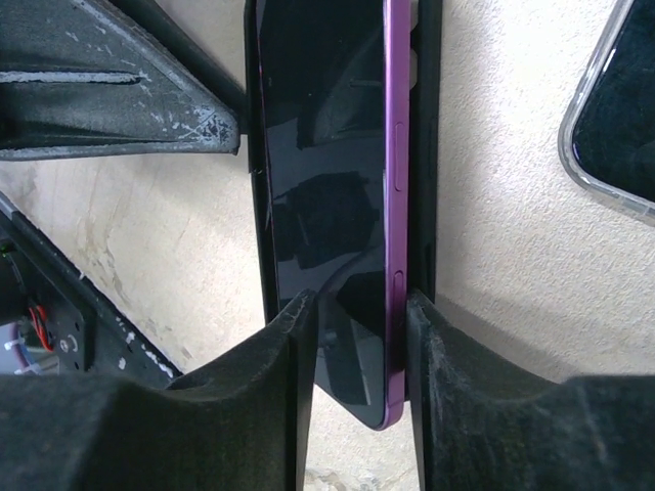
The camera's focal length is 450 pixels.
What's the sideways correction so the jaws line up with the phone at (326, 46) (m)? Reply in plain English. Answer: Laterally, the phone at (326, 46) lies away from the gripper tips by 0.011 m to the left.
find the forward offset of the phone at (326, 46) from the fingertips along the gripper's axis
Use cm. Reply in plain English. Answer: In the pointing direction, the distance still to close between the jaws and the phone at (326, 46) is 5.6 cm.
